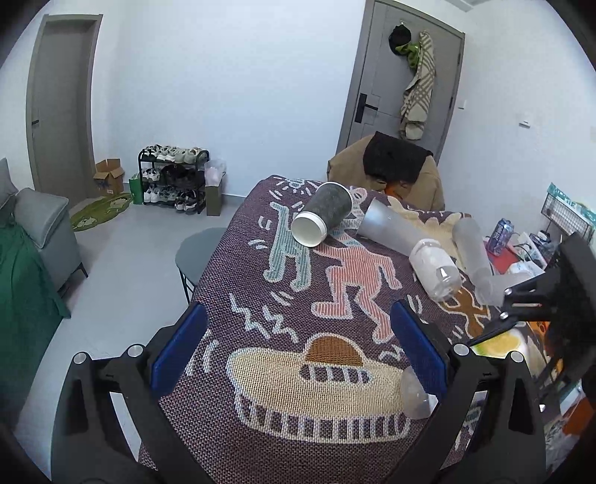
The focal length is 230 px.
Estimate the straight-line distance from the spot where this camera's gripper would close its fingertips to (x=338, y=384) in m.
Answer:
0.15

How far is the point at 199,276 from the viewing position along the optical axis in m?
0.76

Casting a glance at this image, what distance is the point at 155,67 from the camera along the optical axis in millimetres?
1276

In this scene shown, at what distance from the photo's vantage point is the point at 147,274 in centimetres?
120.2

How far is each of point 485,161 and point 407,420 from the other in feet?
5.18

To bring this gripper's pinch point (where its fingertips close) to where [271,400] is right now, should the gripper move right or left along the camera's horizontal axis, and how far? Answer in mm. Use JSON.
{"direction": "left", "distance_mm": 26}

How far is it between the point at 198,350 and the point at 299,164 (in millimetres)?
1744

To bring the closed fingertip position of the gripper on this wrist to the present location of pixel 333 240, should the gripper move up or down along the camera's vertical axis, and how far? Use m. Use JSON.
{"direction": "up", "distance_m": 0.031}

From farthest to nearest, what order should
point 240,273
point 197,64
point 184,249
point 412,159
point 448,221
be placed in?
point 197,64 → point 412,159 → point 184,249 → point 448,221 → point 240,273

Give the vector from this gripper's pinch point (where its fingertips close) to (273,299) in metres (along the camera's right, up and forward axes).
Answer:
(-0.033, -0.047, 0.169)

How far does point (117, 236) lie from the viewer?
139.4 centimetres

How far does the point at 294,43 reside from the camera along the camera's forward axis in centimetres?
123.1

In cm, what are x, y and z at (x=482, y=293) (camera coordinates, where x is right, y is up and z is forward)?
(36.3, -10.8, 33.1)

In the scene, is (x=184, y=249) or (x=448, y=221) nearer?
(x=448, y=221)

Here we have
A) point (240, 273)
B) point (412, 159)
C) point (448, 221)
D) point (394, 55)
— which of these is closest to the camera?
point (240, 273)

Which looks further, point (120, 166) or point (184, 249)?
point (120, 166)

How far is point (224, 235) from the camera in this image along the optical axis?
1.182ft

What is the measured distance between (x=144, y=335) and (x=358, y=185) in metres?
1.33

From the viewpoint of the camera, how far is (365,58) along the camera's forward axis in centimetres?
125.5

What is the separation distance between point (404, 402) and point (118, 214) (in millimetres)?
2307

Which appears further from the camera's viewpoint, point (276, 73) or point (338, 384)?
point (276, 73)

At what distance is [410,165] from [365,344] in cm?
94.4

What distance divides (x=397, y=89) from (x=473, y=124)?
2.103 feet

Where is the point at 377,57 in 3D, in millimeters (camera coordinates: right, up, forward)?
(593, 1355, 1236)

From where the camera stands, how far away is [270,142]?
1695 millimetres

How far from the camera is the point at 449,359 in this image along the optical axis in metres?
0.06

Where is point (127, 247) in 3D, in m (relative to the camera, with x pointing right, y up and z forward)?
(-1.246, -0.065, 1.338)
